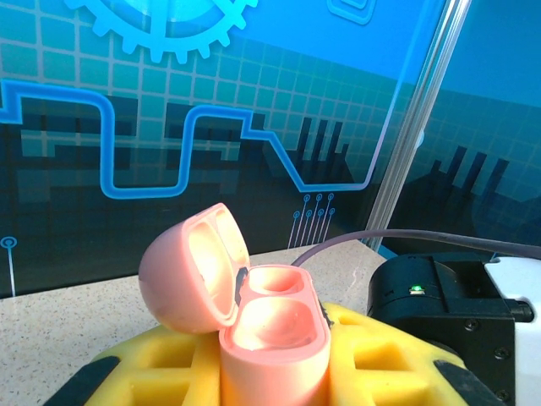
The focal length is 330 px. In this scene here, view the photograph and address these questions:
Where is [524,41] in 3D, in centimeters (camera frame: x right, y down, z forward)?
(48.0, -30.3, 61.6)

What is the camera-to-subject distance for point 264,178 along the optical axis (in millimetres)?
634

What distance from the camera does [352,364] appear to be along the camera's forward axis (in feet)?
0.202

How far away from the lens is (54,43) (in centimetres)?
38.0

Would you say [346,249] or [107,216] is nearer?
[107,216]

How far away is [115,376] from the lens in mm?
59

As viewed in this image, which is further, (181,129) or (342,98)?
(342,98)

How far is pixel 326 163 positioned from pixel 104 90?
1.469 feet

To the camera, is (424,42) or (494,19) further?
(424,42)

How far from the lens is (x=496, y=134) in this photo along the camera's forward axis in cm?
66.0

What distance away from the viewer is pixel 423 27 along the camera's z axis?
701 mm

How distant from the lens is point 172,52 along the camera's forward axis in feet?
1.489

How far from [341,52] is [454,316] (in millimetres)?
578

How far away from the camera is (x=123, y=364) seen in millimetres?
63

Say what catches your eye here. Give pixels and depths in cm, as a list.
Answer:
- open pink case (275, 326): 7.4 cm

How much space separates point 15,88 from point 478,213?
0.821 meters

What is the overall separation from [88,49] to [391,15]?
21.70 inches

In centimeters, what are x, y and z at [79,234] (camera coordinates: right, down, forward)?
(-28.3, 4.8, 48.4)
